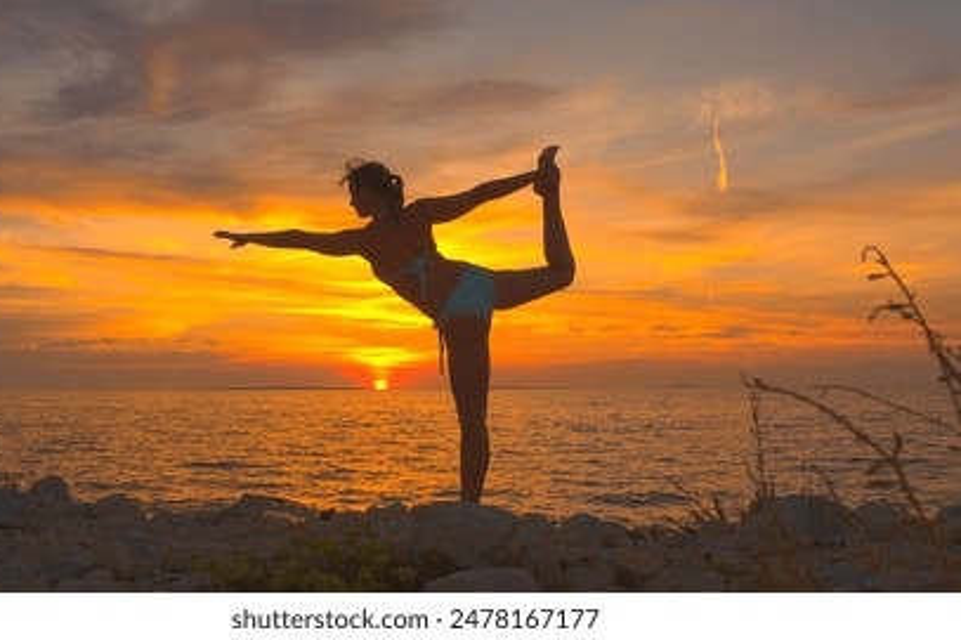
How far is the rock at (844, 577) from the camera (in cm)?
620.7
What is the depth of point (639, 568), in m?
6.17
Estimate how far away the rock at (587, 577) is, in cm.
589.5
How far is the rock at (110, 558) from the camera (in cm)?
632.6
